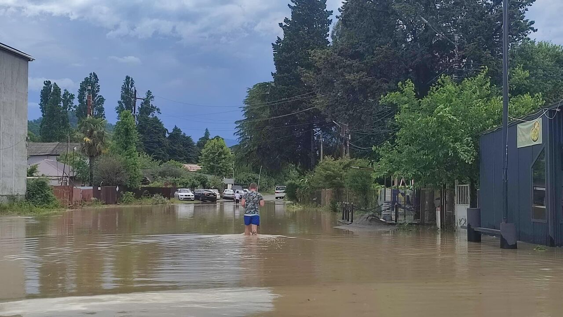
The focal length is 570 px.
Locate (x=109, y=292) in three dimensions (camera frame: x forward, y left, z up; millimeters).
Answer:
(8023, 2441, -1899)

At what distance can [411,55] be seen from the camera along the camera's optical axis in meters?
33.1

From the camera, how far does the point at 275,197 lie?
76.4 metres

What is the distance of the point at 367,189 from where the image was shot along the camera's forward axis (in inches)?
1362

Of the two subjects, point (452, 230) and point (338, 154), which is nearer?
point (452, 230)

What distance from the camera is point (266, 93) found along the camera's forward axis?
57.9 meters

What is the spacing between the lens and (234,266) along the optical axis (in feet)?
35.3

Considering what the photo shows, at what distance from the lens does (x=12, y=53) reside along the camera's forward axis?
36.0 meters

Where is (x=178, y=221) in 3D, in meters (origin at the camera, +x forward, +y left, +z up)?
(26.34, 4.80, -2.92)

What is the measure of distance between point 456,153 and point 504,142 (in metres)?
4.70

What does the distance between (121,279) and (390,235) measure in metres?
11.3

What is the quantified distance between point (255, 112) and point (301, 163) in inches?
288

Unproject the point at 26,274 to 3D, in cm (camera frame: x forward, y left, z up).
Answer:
(969, 437, -199)

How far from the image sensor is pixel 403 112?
21.4m

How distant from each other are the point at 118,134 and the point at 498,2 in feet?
130

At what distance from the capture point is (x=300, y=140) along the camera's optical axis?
56531mm

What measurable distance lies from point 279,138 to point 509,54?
26.8 meters

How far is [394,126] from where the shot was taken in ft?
107

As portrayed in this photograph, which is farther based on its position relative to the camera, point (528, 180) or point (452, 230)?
point (452, 230)

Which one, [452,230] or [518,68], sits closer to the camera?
[452,230]

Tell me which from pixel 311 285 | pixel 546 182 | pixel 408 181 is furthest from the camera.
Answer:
pixel 408 181

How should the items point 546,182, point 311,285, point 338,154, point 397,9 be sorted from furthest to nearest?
point 338,154, point 397,9, point 546,182, point 311,285

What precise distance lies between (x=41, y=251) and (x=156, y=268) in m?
4.42
